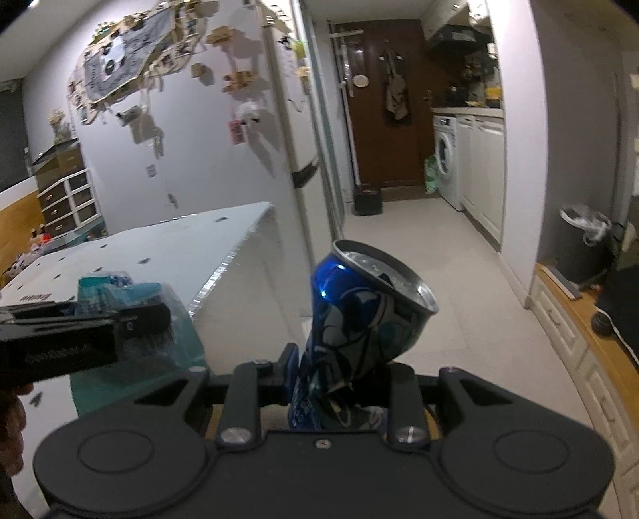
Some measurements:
dist point [506, 219] to point [581, 306]?
A) 0.306 m
B) 0.735 m
C) 0.474 m
D) 1.139 m
B) 0.735 m
Between point [581, 306] and point [344, 128], which is further from where the shot was taken?
A) point [581, 306]
B) point [344, 128]
B) point [344, 128]
the depth at point [150, 155]?
A) 1.136 m
B) 2.396 m
A) 1.136 m
How far would I have to move to get from point [576, 302] to point [150, 155] in a straight line?
A) 0.948 m
B) 1.936 m
B) 1.936 m
Checking: how far is point [506, 219] from my camera right now?
A) 2.601 m
B) 8.813 m
C) 4.788 m
D) 1.413 m
D) 1.413 m
Estimate how far from the lens point [576, 302] is.
A) 0.468 m
B) 1.515 m
C) 0.842 m
D) 2.724 m
C) 0.842 m
What depth would a depth sensor at the camera report for point [387, 25]?
A) 11.160 m
B) 3.797 m
C) 2.215 m
D) 6.510 m
C) 2.215 m
If I drew a straight line from point [234, 228] to point [344, 128], how long would it be?
A) 2.606 m
B) 6.865 m
C) 4.230 m
A) 2.606 m
